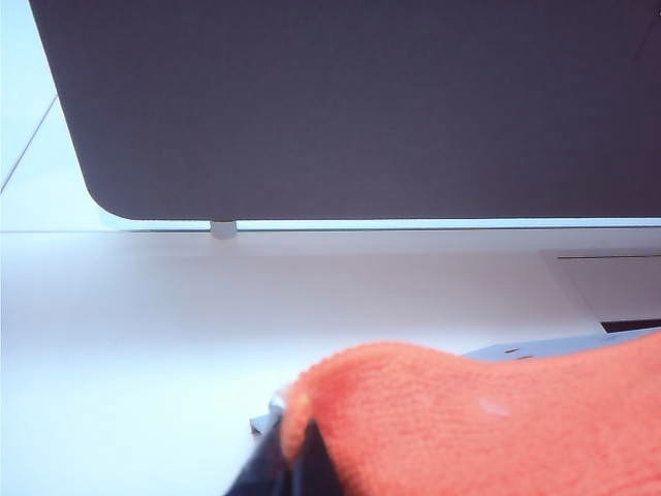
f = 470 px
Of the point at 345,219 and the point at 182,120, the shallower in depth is the point at 182,120.
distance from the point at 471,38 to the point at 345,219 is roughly 180 mm
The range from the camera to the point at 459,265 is 435 mm.
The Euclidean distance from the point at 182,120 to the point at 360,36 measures 139 mm.
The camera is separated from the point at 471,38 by 328 mm.
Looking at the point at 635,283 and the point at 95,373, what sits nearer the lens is the point at 95,373.
